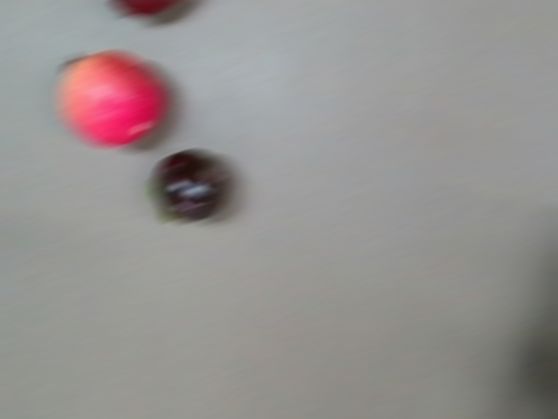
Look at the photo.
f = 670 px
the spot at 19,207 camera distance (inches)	25.6
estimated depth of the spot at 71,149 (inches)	25.1
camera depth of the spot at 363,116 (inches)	23.0
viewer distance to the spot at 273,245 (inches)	24.0
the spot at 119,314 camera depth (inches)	25.3
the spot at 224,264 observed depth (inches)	24.4
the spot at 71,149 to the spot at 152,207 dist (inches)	3.6
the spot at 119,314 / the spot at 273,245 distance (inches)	6.3
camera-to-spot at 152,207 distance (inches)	24.7
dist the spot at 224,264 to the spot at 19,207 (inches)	7.9
